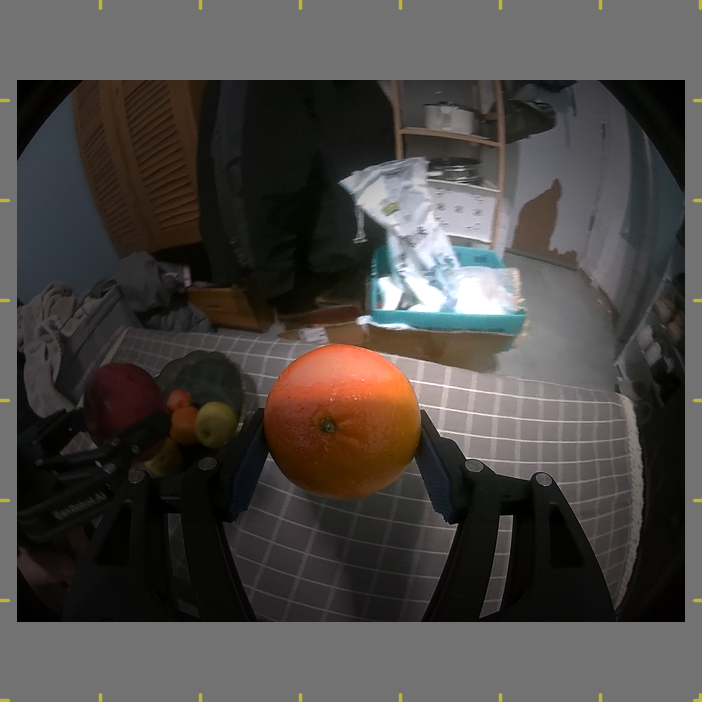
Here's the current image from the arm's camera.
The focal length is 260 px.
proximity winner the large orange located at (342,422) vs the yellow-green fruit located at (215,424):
The large orange.
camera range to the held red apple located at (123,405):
11.6 centimeters.
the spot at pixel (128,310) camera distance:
54.7 centimeters.
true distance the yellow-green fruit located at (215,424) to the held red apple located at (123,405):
18.3 centimeters.
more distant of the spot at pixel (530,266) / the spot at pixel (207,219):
The spot at pixel (530,266).
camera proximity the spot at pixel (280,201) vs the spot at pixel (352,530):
The spot at pixel (352,530).
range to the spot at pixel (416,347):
55.8 centimeters.
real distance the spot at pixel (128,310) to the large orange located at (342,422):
77.4 centimeters.
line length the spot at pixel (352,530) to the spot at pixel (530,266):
165.3 centimeters.
